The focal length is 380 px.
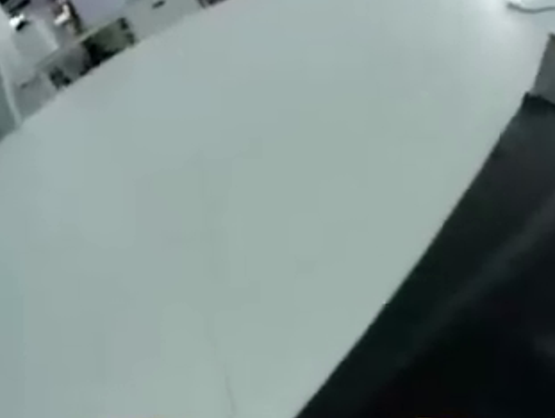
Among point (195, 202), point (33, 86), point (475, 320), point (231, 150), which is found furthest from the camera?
point (33, 86)

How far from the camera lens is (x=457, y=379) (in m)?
0.13

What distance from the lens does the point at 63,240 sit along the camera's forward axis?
1.066ft

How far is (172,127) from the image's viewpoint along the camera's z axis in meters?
0.39

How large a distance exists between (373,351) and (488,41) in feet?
1.13

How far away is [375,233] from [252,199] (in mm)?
92

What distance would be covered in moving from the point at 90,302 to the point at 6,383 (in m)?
0.11

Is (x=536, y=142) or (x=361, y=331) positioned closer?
(x=361, y=331)

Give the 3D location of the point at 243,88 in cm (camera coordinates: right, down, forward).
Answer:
(-3.7, -13.1, 39.6)

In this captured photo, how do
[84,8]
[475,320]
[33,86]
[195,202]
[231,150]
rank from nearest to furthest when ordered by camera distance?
1. [475,320]
2. [195,202]
3. [231,150]
4. [84,8]
5. [33,86]

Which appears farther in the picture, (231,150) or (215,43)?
(215,43)

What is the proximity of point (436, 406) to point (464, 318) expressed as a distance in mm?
43

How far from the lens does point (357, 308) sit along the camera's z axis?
0.18 m

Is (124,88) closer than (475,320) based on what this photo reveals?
No

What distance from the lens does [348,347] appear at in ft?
0.54

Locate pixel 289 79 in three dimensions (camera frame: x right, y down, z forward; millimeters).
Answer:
(12, -134, 374)

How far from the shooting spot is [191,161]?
325 millimetres

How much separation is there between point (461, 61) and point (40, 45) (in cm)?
237.3

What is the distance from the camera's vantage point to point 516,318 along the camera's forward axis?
5.60 inches

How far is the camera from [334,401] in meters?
0.15

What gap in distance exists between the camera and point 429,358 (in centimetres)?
14.6

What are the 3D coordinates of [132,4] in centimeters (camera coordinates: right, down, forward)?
(-81.0, -118.9, 182.2)

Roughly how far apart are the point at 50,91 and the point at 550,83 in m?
3.03
